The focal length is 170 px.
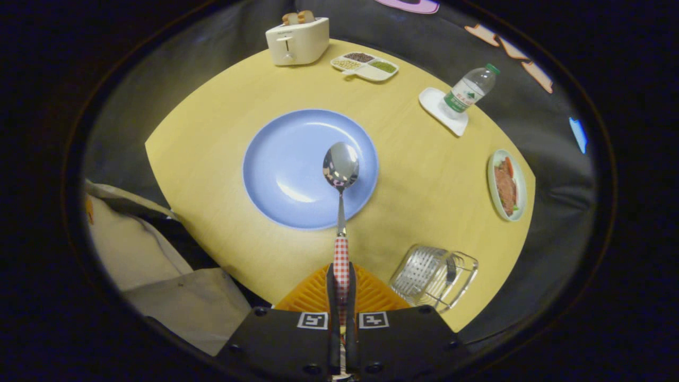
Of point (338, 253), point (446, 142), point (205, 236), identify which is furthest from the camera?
point (446, 142)

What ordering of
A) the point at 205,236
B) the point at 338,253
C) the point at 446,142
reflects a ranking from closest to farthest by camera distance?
the point at 338,253
the point at 205,236
the point at 446,142

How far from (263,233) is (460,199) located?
373 millimetres

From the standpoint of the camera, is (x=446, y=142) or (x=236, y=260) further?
(x=446, y=142)

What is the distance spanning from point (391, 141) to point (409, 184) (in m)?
0.097

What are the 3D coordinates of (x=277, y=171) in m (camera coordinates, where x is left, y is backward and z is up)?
(0.106, -0.267, 0.049)

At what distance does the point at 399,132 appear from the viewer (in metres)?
0.301

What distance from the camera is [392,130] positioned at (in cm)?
30.0

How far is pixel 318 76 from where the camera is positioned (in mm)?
309

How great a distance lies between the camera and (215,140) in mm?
272

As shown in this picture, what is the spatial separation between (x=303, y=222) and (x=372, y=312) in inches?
7.62

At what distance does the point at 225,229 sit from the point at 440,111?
539 millimetres

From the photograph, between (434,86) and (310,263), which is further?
(434,86)

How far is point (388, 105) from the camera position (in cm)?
30.9

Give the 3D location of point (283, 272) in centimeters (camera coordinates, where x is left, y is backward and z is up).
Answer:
(9.9, -25.2, -14.3)

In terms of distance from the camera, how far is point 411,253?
24.9 cm

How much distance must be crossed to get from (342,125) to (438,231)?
27.7cm

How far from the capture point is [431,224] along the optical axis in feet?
0.921

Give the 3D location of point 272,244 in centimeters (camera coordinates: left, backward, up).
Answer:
(11.4, -25.7, -8.6)

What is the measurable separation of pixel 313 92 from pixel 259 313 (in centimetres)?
40.4

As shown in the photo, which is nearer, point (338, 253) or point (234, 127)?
point (338, 253)

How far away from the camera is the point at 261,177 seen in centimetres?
26.0

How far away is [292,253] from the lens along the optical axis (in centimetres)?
25.8
